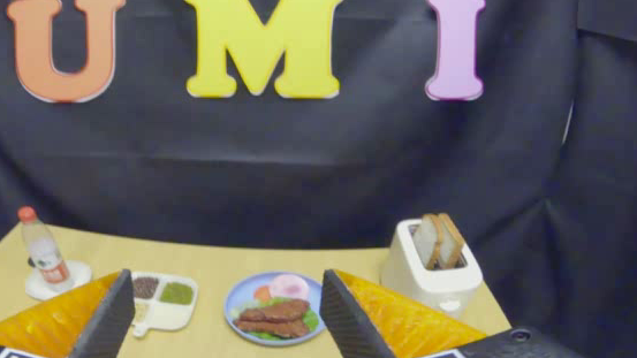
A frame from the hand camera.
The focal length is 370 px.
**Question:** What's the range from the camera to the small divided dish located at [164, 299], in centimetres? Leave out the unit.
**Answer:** 63.5

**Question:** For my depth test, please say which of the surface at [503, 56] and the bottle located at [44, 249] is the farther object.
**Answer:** surface at [503, 56]

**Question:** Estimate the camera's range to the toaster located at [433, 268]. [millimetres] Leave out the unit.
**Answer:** 631

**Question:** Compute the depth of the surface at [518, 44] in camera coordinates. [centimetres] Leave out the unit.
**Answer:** 80.4

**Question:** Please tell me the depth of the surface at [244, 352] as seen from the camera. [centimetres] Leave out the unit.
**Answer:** 57.2

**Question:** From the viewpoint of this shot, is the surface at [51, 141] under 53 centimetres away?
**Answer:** nope

